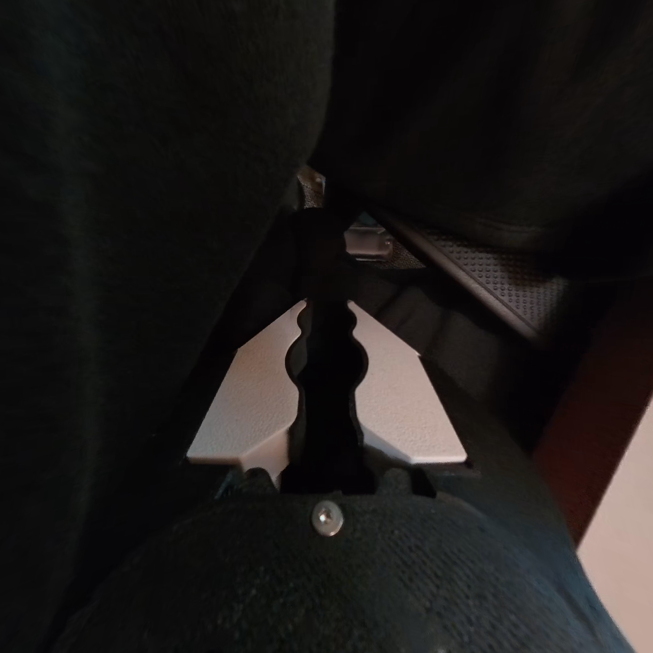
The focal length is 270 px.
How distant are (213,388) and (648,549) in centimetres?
13.6

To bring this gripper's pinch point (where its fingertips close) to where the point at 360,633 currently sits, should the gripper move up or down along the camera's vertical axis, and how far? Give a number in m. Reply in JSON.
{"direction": "down", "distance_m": 0.057}

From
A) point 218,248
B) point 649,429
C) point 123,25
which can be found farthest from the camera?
point 649,429

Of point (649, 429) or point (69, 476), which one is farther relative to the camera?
point (649, 429)

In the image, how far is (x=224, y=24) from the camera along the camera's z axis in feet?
0.135

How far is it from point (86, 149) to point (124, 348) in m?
0.032

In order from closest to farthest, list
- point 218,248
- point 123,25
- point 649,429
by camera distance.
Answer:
point 123,25 < point 218,248 < point 649,429

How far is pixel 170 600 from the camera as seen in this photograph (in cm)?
4.1

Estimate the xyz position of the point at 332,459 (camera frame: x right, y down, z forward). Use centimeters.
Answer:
(0.3, 6.4, 13.1)

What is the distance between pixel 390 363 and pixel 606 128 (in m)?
0.087

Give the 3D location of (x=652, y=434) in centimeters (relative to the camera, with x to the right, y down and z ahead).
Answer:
(10.0, 3.3, 8.4)

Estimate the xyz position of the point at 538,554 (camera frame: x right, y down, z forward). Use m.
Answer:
(0.037, 0.040, 0.048)

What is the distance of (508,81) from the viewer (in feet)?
0.240

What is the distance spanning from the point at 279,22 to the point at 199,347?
0.067m

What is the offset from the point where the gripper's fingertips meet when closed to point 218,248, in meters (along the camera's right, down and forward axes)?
(-0.024, -0.003, -0.091)

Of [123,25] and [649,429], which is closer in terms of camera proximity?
[123,25]

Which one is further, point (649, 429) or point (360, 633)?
point (649, 429)

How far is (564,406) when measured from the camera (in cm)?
11.1

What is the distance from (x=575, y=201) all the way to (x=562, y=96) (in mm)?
35

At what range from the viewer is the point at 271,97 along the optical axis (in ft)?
0.164

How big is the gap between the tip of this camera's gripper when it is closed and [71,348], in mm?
118

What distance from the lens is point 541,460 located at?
0.348 feet

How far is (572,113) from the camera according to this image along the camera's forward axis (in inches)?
2.90

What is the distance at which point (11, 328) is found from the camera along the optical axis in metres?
0.035

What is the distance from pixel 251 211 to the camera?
0.204ft

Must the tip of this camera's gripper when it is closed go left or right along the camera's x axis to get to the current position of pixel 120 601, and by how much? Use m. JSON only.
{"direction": "left", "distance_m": 0.030}
